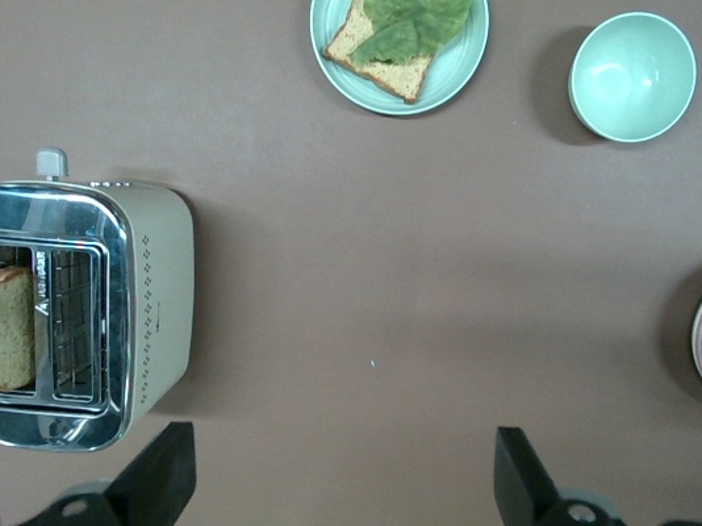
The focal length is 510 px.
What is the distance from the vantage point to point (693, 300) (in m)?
0.61

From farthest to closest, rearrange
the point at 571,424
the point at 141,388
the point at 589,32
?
the point at 571,424
the point at 589,32
the point at 141,388

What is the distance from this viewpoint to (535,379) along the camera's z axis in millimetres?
633

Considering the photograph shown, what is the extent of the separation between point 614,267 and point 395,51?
367mm

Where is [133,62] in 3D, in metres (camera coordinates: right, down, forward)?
(-0.253, -0.233, 0.602)

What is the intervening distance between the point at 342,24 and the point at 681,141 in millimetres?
422

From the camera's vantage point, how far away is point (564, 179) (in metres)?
0.60

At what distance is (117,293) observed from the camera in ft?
1.51

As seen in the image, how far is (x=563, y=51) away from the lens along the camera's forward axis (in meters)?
0.58

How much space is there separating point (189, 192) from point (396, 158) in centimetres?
25.1

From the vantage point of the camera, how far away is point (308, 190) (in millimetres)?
614

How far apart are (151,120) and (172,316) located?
0.772ft

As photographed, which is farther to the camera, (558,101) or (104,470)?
(104,470)

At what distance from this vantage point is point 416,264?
620 mm

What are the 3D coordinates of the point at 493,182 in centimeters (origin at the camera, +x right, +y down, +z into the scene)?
(17.1, -9.7, 60.1)

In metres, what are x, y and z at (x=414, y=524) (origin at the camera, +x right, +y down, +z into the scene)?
(0.085, 0.347, 0.670)

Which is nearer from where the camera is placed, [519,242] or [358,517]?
[519,242]

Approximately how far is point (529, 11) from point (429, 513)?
0.64 metres

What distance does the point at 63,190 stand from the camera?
1.485 feet

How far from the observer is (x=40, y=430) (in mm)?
489

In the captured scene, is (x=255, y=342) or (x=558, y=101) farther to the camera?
(x=255, y=342)

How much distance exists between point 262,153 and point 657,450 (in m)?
0.63

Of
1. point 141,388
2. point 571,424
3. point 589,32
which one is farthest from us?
point 571,424
